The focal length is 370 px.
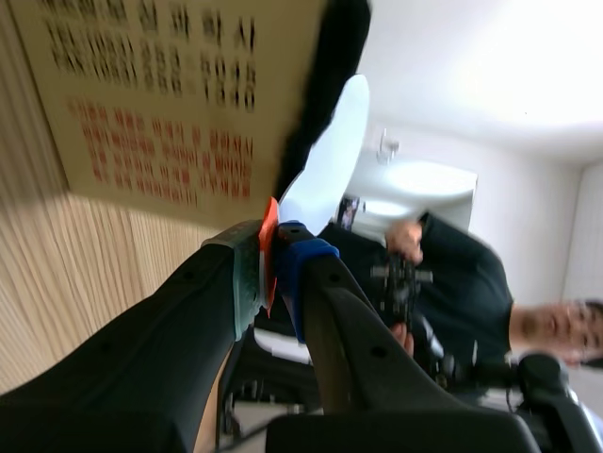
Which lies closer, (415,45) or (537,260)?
(415,45)

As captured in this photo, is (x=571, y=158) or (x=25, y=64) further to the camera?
(x=571, y=158)

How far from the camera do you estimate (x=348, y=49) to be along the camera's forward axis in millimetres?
109

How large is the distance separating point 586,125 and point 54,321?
2.368 m

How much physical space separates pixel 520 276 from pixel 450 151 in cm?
93.1

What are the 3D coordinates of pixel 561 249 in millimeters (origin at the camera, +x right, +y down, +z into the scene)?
(1628, 161, 2339)

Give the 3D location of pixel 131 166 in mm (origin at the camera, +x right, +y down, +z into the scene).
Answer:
(-72, -24, 149)

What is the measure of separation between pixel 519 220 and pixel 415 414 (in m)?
2.703

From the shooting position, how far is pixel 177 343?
0.071m

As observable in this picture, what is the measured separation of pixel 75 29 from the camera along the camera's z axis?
119 mm

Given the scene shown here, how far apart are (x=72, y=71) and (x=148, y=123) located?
0.031 metres

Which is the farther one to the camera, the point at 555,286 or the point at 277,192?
the point at 555,286

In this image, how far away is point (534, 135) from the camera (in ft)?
6.956

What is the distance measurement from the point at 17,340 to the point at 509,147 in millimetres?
2665

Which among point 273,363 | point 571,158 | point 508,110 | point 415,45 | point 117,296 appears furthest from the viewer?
point 571,158

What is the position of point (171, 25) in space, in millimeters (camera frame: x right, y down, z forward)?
(-42, -61, 112)

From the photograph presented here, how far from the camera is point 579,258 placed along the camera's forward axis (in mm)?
2208

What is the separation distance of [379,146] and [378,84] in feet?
1.774

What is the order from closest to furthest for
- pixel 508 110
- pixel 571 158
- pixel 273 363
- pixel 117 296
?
pixel 117 296
pixel 273 363
pixel 508 110
pixel 571 158

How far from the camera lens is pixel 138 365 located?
0.061 metres

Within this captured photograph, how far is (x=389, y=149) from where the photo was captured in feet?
8.264

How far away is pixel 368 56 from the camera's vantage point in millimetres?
1842

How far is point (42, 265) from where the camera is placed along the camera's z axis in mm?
167
